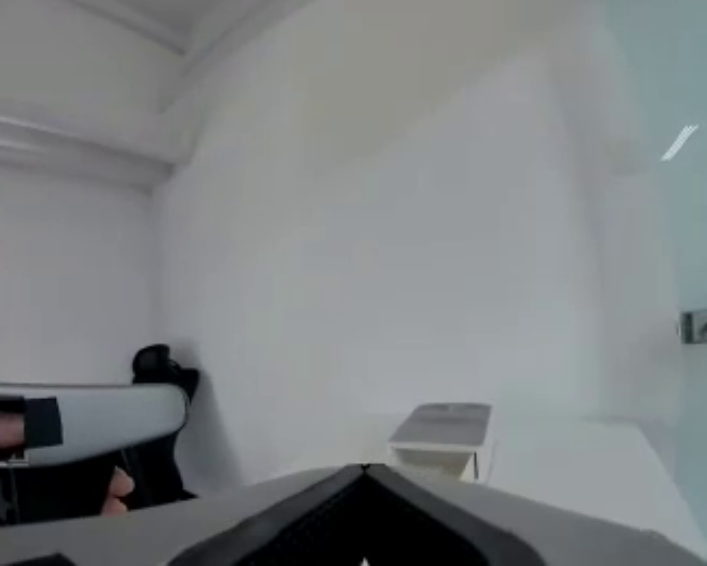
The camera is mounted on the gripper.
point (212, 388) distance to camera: 151 centimeters
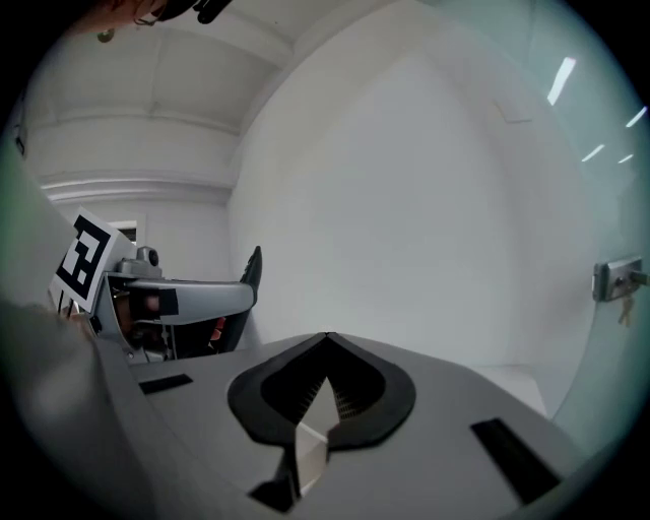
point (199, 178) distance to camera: 114 centimeters
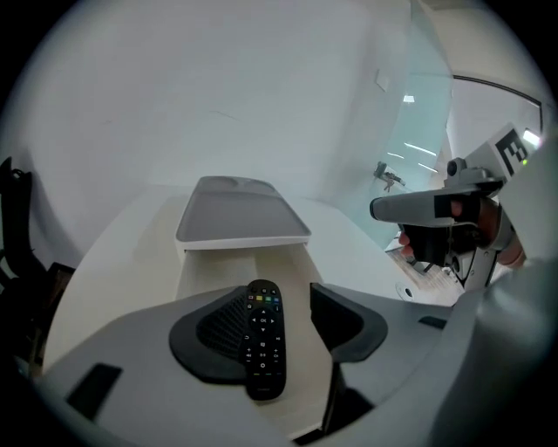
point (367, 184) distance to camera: 63 centimeters
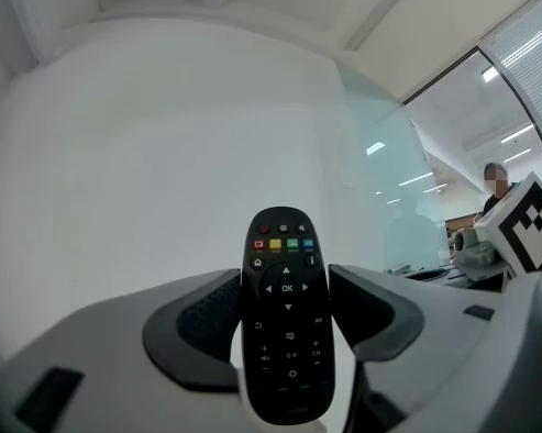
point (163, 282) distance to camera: 44 centimeters
